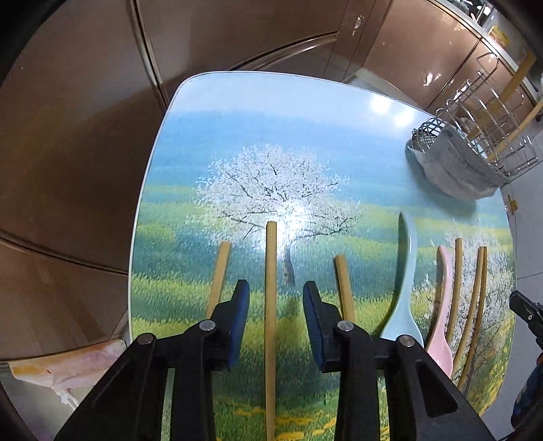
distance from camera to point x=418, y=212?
About 18.3 cm.
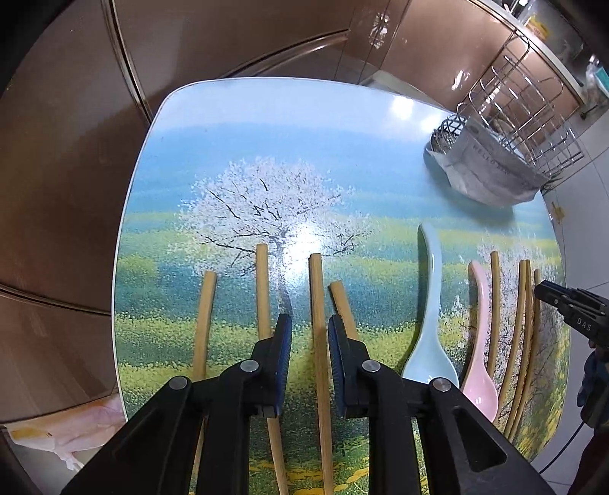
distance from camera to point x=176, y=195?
About 15.2 cm.
